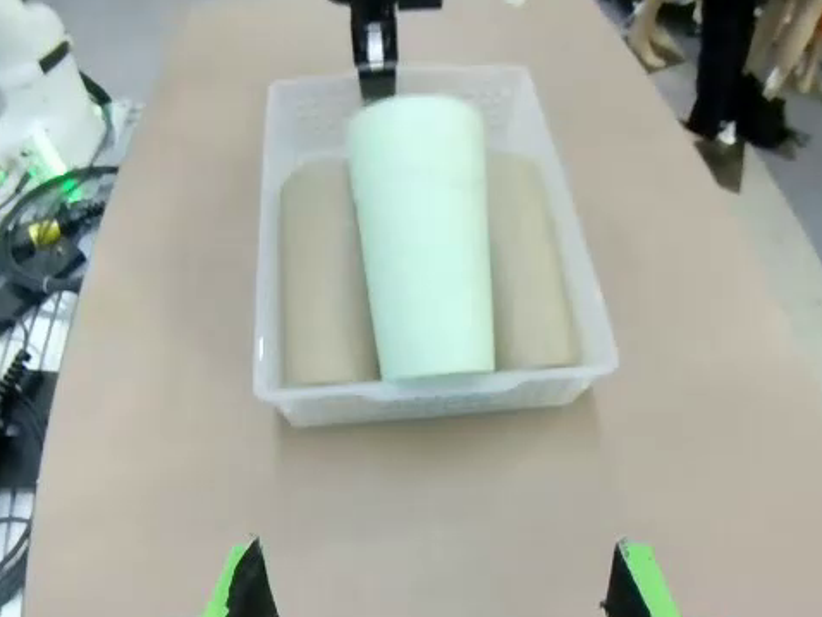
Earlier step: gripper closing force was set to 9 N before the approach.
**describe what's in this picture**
A white plastic basket on a tan tabletop holds a pale mint cup lying on its side between two beige-brown ones, with cables and equipment off to the left.

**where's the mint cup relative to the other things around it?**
It's in the white basket, lying between and partly on top of the two beige-brown cups.

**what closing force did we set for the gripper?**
9 N

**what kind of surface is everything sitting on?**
It's a plain, flat tan tabletop.

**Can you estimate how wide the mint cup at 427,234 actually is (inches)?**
2.8 inches

